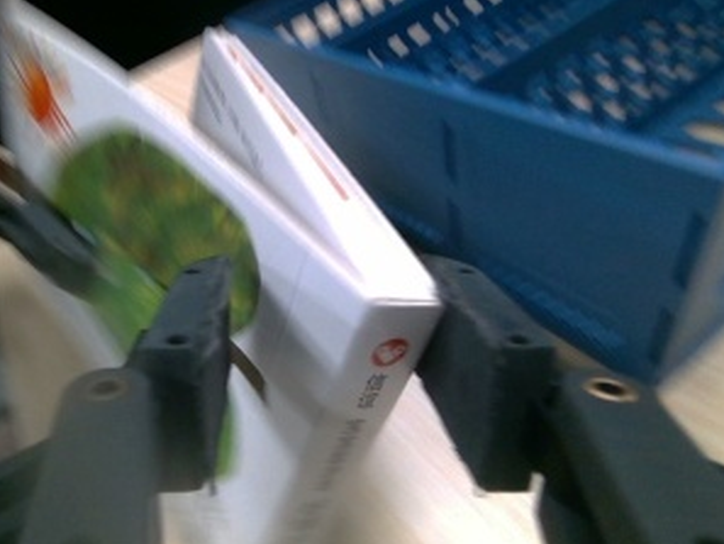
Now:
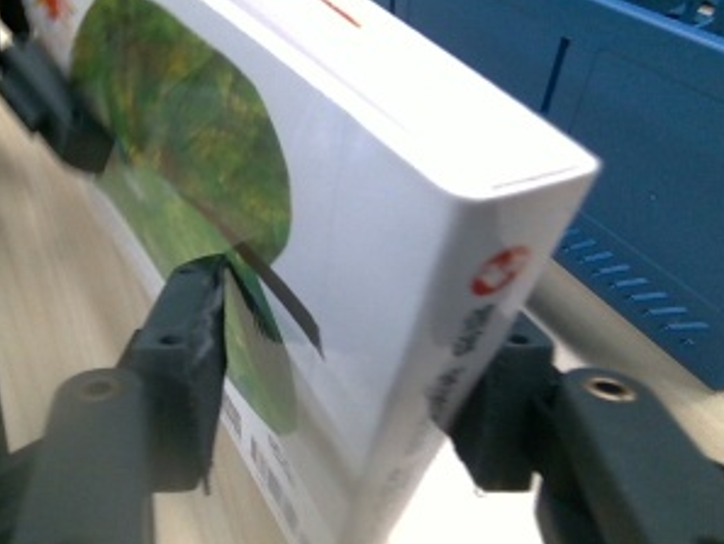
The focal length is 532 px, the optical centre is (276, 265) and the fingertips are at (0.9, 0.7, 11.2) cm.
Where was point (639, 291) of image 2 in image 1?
[558, 309]
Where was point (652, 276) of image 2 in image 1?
[564, 298]
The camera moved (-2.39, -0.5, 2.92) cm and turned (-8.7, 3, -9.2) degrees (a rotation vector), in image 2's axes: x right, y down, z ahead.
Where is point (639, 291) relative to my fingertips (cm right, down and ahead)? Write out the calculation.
Same point in image 1: (558, 309)
Lens distortion: small
Without the rotation = (558, 309) rotated by (8.7, -3, 9.2) degrees = (518, 269)
Parallax in x = 518 - 639 = -121 px
Pixels from centre = 518 - 276 = 242 px
Depth = (focal length · move right - pixels from centre · move ahead) / parallax = (532 · (-2.39) - 242 · 2.92) / (-121) = (-1271.48 - 706.64) / (-121) = -1978.12 / (-121) = 16.3 cm
Right of the camera = (x - centre x) · depth / focal length = (639 - 276) · 16.3 / 532 = 11.1 cm
Down from the camera = (y - centre y) · depth / focal length = (291 - 265) · 16.3 / 532 = 0.8 cm
Offset = (right, down, depth) - fingertips = (11.1, 0.8, 16.3) - (0.9, 0.7, 11.2) = (10.2, 0.1, 5.1) cm
If I closed now, would that point be between the fingertips? no
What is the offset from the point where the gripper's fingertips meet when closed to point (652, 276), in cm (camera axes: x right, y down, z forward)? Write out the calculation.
Same point in image 1: (564, 298)
Lens distortion: small
Without the rotation = (564, 298) rotated by (8.7, -3, 9.2) degrees = (526, 260)
Parallax in x = 526 - 652 = -126 px
Pixels from centre = 526 - 276 = 250 px
Depth = (focal length · move right - pixels from centre · move ahead) / parallax = (532 · (-2.39) - 250 · 2.92) / (-126) = (-1271.48 - 730) / (-126) = -2001.48 / (-126) = 15.9 cm
Right of the camera = (x - centre x) · depth / focal length = (652 - 276) · 15.9 / 532 = 11.2 cm
Down from the camera = (y - centre y) · depth / focal length = (276 - 265) · 15.9 / 532 = 0.3 cm
Offset = (right, down, depth) - fingertips = (11.2, 0.3, 15.9) - (0.9, 0.7, 11.2) = (10.3, -0.4, 4.7) cm
If I closed now, would that point be between the fingertips? no
